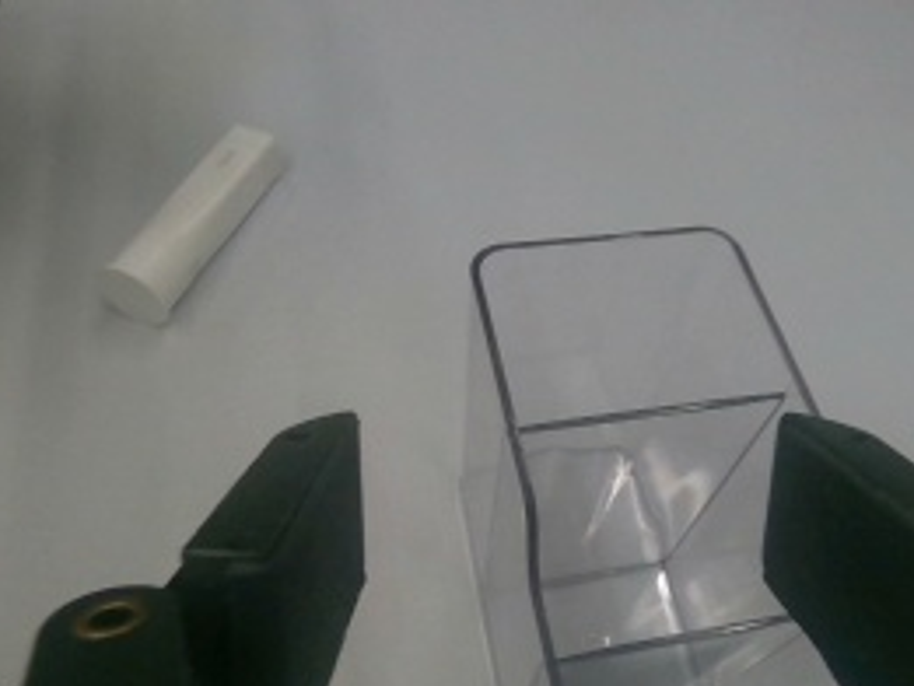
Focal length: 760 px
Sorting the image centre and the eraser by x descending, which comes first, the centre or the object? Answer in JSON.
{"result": "the centre"}
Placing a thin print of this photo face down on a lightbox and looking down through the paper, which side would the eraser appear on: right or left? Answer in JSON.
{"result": "right"}
